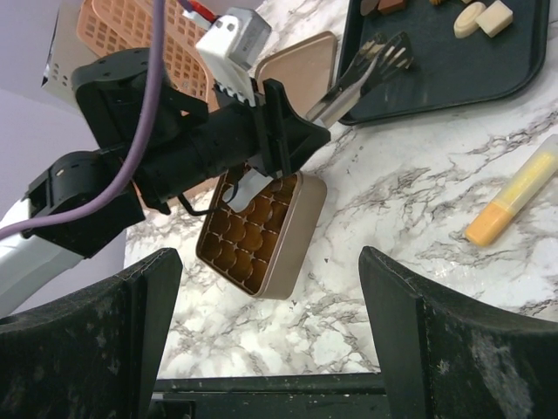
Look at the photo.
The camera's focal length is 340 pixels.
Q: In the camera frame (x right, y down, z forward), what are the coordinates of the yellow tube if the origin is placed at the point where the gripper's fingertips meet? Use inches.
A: (9.4, -2.4, 6.0)
